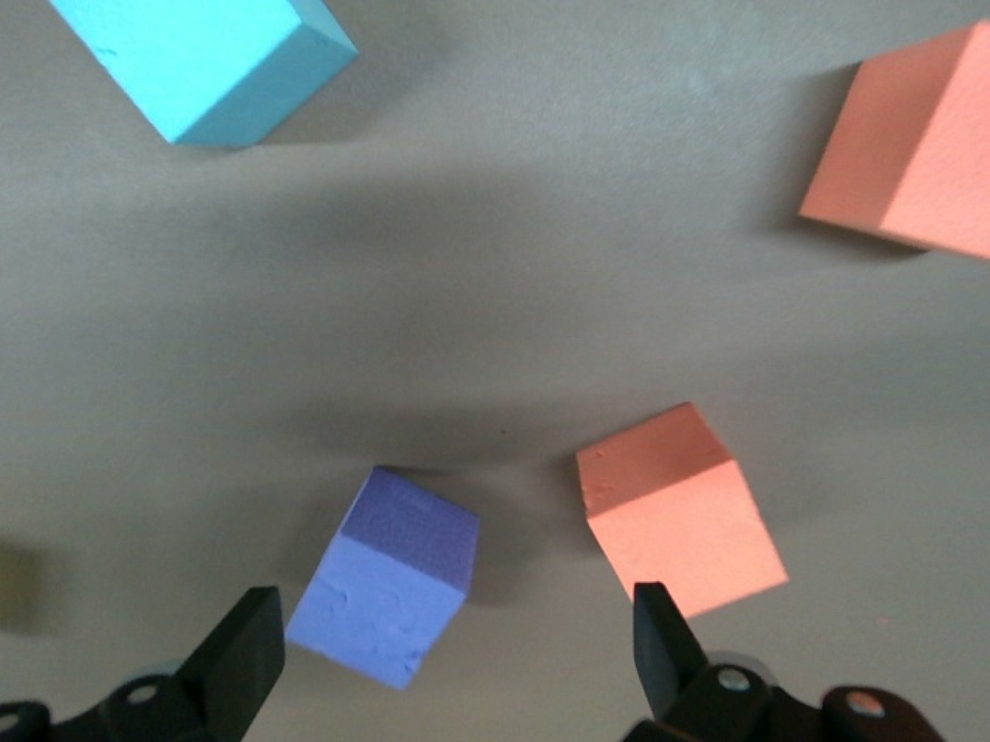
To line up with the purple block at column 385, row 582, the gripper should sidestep left.
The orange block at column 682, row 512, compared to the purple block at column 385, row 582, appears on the right side in the image.
